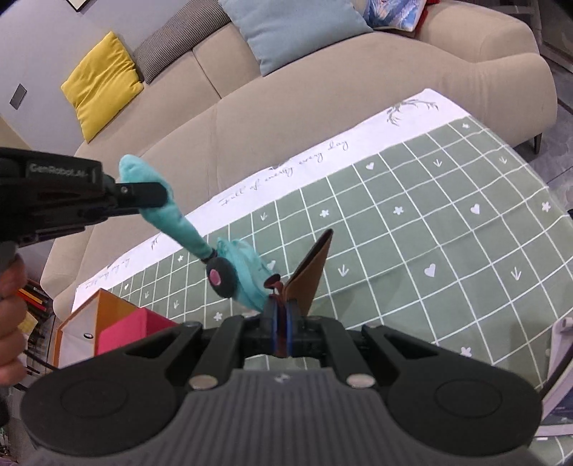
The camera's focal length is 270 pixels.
Point to a green checked mat, then give the depth in cm. (Use absent if it's out of view.)
Answer:
x=429, y=233, 29 cm
Which is more close to camera, pixel x=427, y=281 or pixel x=330, y=145?
Answer:
pixel x=427, y=281
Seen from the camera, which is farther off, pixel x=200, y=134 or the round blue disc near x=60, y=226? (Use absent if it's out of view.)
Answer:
absent
